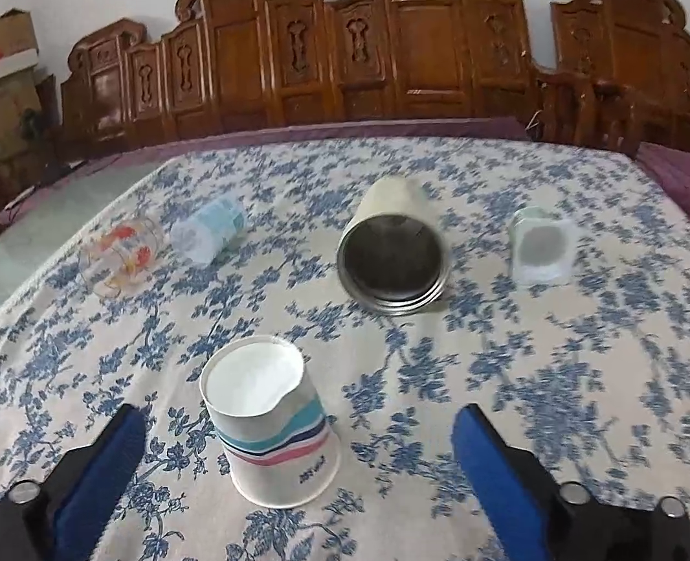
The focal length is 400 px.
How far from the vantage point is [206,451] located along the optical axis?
0.791ft

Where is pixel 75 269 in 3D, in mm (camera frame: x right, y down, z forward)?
(-380, -20, 473)

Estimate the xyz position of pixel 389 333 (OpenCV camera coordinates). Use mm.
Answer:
(36, 43, 320)

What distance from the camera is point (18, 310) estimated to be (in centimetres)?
40.8

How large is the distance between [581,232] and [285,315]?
1.183 ft

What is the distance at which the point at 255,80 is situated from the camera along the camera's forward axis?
135.9 cm

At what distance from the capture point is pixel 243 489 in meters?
0.21

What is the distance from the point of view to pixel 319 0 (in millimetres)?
1187

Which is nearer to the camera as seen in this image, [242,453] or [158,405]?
[242,453]

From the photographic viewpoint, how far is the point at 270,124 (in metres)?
1.41

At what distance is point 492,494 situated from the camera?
9.0 cm

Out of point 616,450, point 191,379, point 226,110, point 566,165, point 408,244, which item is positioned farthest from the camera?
point 226,110

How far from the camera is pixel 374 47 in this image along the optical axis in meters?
1.23

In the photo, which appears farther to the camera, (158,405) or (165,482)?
(158,405)

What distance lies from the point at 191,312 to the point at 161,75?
152.6 cm

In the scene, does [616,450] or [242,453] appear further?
[616,450]

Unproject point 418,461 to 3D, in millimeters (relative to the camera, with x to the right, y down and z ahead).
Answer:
(48, 110, 225)

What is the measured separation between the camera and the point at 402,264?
13.58 inches

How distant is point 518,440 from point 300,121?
1.37 meters

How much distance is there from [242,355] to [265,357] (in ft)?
0.04

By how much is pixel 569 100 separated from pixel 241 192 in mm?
785

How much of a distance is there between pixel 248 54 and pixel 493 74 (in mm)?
896

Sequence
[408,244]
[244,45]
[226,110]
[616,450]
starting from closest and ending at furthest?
[616,450], [408,244], [244,45], [226,110]
